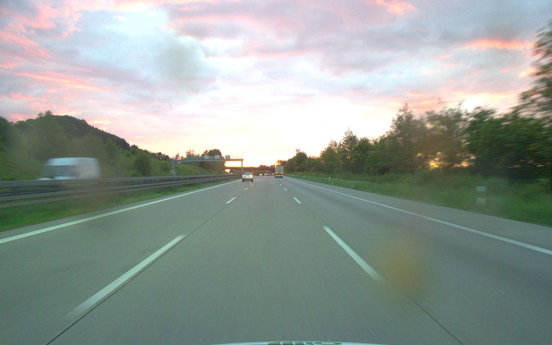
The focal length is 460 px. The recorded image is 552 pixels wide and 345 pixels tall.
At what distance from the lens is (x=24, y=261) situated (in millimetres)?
7973

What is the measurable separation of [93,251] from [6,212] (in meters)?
6.98

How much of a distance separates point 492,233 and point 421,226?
6.80ft

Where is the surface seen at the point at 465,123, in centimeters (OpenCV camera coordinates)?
(1808, -435, 4553)

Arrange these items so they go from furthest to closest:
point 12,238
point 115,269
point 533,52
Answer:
1. point 533,52
2. point 12,238
3. point 115,269

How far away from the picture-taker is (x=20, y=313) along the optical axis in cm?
502

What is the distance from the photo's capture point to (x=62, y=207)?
680 inches

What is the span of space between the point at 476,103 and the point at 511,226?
102ft

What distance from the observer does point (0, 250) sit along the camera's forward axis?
8.97 m

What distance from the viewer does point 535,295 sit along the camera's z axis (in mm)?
5924

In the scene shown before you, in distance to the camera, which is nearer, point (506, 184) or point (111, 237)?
point (111, 237)

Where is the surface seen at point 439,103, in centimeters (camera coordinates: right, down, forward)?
(1691, -673, 4927)

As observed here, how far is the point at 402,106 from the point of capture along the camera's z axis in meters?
57.5

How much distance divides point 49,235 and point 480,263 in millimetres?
9610

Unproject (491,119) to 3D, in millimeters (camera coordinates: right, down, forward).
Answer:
(15443, -3504, 33938)

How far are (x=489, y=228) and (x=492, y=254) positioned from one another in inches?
189

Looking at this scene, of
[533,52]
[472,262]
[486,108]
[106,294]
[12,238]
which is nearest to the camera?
[106,294]

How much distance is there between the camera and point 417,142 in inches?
1926

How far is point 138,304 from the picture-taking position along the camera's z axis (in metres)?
5.40

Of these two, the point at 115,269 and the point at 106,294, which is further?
the point at 115,269

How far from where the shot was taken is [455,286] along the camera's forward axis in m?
6.36

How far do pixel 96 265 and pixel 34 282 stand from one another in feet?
4.25

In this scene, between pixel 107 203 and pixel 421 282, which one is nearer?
pixel 421 282
